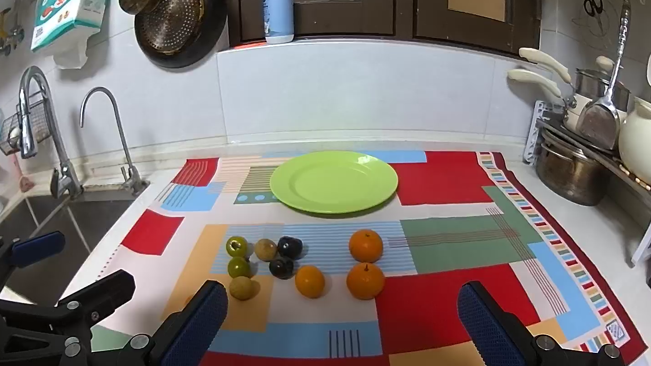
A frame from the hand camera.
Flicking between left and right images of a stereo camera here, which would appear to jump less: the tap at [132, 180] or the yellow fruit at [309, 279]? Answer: The tap.
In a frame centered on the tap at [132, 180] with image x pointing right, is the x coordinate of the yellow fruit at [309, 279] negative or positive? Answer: Positive.
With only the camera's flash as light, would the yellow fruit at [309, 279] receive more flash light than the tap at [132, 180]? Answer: Yes.
